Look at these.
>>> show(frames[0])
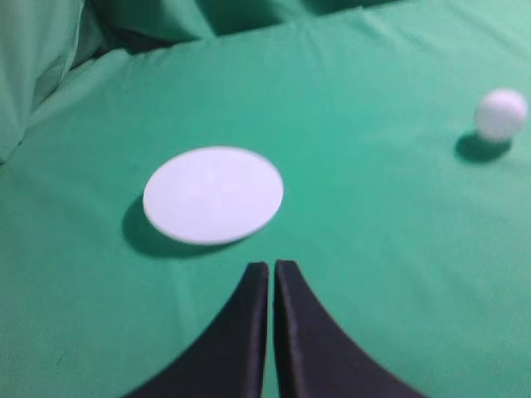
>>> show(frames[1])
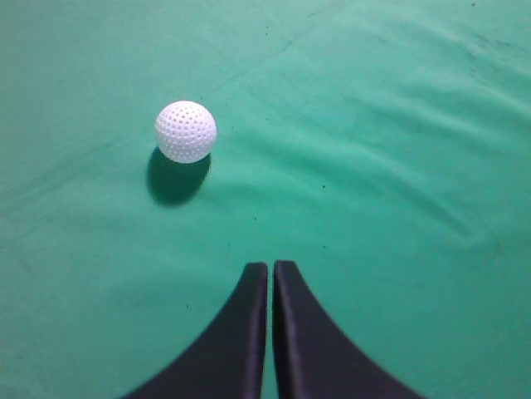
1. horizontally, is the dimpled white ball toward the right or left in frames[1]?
left
